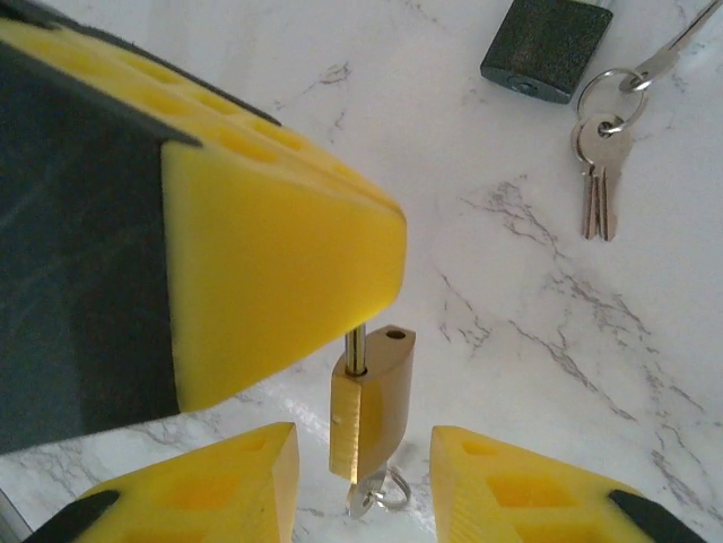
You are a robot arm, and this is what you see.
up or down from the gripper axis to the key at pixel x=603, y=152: up
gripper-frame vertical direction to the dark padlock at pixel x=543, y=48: up
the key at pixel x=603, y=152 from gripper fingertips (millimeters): 119
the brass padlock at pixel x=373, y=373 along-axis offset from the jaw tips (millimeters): 8
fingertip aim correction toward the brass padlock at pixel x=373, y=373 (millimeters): 2 right, then 13 up
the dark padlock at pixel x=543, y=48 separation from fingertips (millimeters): 132
